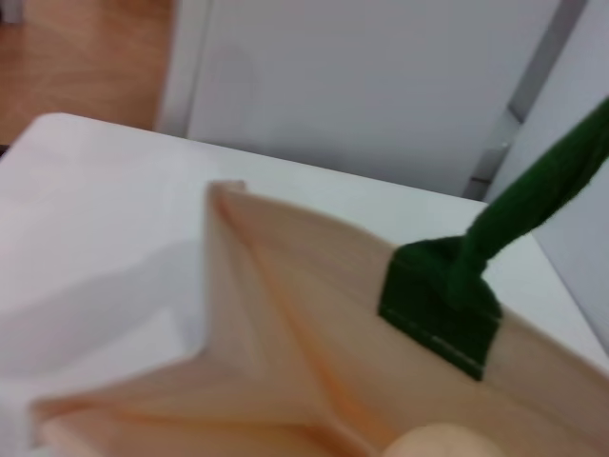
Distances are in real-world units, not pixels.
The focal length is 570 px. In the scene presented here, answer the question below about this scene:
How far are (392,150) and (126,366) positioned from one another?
449 mm

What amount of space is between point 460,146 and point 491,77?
0.092 metres

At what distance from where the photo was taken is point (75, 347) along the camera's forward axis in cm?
38.2

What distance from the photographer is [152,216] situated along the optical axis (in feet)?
1.699

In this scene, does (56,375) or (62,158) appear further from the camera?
(62,158)

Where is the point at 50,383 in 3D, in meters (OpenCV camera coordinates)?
(-0.159, 0.094, 0.356)

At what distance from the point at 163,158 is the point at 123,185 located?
6.9 cm

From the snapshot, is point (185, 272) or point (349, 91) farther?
point (349, 91)

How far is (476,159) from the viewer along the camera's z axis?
2.458 feet

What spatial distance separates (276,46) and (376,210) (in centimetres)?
20.7

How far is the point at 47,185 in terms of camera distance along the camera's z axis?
1.693 ft

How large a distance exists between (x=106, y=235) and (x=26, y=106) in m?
1.169

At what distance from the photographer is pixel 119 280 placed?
442 mm

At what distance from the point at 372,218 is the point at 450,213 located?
4.25 inches

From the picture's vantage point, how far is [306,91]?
657mm

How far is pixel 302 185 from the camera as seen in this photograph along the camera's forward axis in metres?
0.630

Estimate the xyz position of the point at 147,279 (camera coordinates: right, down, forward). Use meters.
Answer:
(-0.127, 0.039, 0.450)

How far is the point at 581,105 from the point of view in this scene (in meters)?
0.622

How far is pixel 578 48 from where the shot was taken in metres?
0.642

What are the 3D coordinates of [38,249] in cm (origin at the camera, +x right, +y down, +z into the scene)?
(-20.9, 1.5, 44.7)

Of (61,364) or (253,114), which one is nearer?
(61,364)
